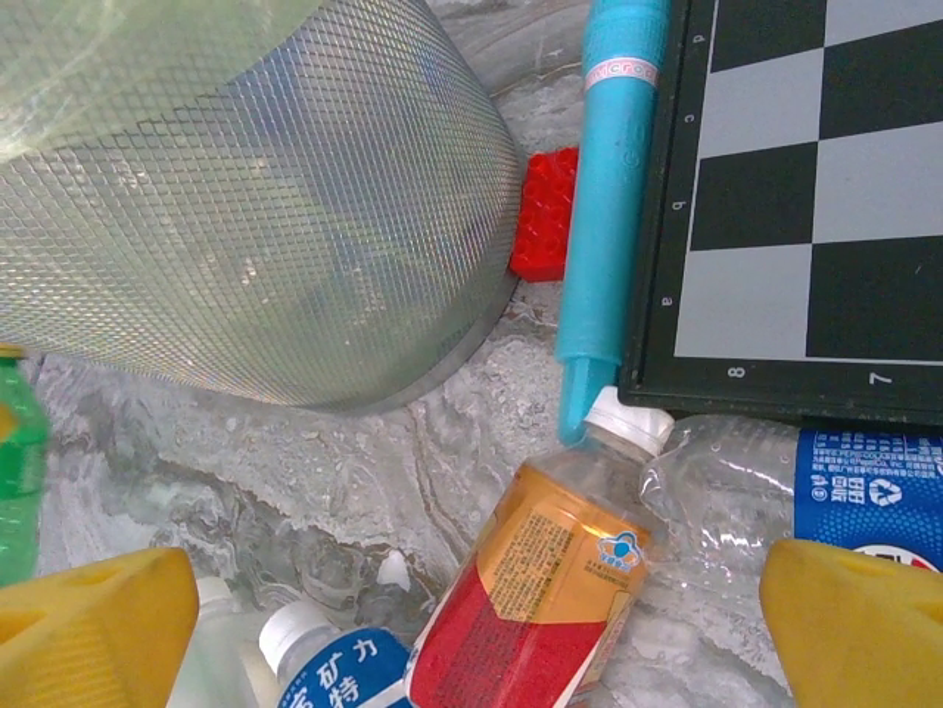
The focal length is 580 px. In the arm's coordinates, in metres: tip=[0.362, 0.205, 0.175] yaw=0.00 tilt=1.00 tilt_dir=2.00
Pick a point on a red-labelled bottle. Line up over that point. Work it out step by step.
Red-labelled bottle: at (538, 598)
Going straight down, the gripper lands at: (707, 595)
Gap right in the picture ~ -0.040 m
Gap up in the picture ~ 0.000 m
Picture right, in the arm's axes = (cos(yaw), sin(yaw)) = (cos(0.00), sin(0.00)) = (1.000, 0.000)
Picture up, in the arm's axes = (-sin(yaw), cos(yaw)) = (0.000, 1.000)
Move = gap right * picture right + gap up * picture up = -0.040 * (1.000, 0.000) + 0.000 * (0.000, 1.000) = (-0.040, 0.000) m
New position = tip + move = (0.362, 0.205) + (-0.040, 0.000) = (0.322, 0.205) m
Length of the move = sqrt((-0.040)**2 + 0.000**2) = 0.040 m
Already lined up (within 0.02 m)? 0.040 >= 0.02, so no
